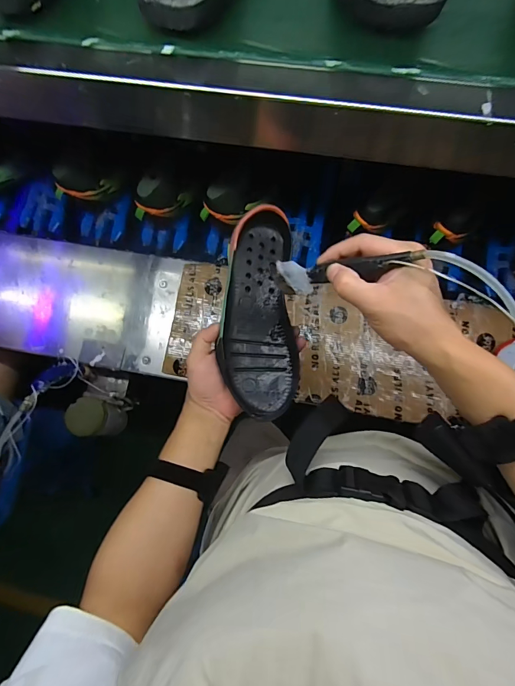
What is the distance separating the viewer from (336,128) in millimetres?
684

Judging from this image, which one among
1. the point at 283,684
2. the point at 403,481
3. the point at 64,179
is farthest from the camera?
the point at 64,179

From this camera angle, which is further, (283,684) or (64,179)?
(64,179)

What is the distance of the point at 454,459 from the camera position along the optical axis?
0.344 m

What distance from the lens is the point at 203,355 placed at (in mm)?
464

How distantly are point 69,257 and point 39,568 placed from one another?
0.882 metres

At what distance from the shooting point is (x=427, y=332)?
0.308 meters

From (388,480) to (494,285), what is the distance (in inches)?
7.62

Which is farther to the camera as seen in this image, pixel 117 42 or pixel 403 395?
pixel 403 395

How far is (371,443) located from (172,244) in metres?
0.540

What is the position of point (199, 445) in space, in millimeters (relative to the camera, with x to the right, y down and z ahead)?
(-70, 123, 455)

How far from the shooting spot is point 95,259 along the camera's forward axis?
2.367ft

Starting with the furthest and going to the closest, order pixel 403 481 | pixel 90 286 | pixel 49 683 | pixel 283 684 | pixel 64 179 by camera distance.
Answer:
pixel 90 286
pixel 64 179
pixel 403 481
pixel 49 683
pixel 283 684

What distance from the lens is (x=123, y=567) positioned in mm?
371

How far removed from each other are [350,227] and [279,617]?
1.947 ft

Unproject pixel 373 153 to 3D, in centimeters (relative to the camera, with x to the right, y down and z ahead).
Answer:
(22.3, -36.3, 70.8)

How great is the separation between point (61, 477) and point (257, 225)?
91.0 cm

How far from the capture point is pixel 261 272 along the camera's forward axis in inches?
19.13

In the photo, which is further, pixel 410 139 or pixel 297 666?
pixel 410 139

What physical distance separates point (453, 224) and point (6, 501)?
3.483ft

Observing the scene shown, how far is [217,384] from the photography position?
18.33 inches

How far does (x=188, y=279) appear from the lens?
702 millimetres

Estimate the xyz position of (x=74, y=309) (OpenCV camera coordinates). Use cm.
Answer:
(-35.5, -6.6, 71.7)
